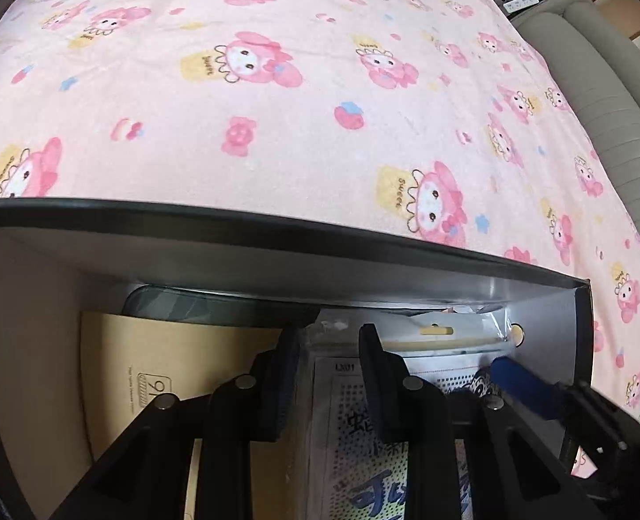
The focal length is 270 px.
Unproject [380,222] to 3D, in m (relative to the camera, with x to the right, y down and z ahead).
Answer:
(0.043, -0.026, 0.188)

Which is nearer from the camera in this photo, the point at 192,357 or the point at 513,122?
the point at 192,357

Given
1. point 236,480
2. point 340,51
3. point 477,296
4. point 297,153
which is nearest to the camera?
point 236,480

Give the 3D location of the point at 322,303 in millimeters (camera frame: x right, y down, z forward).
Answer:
(1, 24, 147)

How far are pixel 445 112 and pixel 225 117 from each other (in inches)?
9.23

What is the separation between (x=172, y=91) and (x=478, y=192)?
11.26 inches

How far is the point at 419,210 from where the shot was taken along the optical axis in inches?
7.97

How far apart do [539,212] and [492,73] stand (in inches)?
11.40

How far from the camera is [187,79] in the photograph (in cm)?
15.7

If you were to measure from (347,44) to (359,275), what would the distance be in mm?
276

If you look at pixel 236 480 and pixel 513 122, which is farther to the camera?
pixel 513 122

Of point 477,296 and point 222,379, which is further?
point 477,296

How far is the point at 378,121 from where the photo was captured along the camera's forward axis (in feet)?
0.693

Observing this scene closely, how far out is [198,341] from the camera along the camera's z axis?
0.380ft

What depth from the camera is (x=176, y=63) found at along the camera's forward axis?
155 mm

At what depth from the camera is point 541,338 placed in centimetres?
15.0

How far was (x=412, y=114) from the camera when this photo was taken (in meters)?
0.229

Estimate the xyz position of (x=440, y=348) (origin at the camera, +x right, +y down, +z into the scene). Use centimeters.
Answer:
(7.6, 5.6, 15.3)

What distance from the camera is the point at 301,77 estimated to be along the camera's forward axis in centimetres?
19.2

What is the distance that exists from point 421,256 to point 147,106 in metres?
0.201

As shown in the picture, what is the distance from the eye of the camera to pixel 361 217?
18.4 cm

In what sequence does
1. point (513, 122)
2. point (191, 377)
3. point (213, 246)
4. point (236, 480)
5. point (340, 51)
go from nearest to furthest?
1. point (236, 480)
2. point (213, 246)
3. point (191, 377)
4. point (340, 51)
5. point (513, 122)

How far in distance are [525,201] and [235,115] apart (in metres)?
0.335
